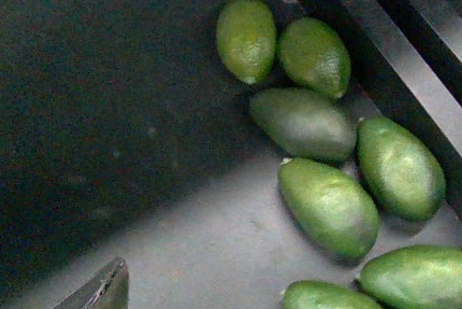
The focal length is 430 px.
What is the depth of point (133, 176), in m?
0.387
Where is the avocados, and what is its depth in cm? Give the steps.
Position in the image: (330, 206)
Edge pixels: (284, 161), (371, 248)
Apparent span = sqrt((371 - 284)**2 + (248 - 161)**2) = 123 px
True span ~ 9.7 cm
Depth = focal length * true span / apparent span = 430 * 9.7 / 123 = 33.9 cm
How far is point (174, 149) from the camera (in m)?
0.393
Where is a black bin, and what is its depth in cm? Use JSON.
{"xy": [55, 79], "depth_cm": 41.6}
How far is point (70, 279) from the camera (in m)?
0.365
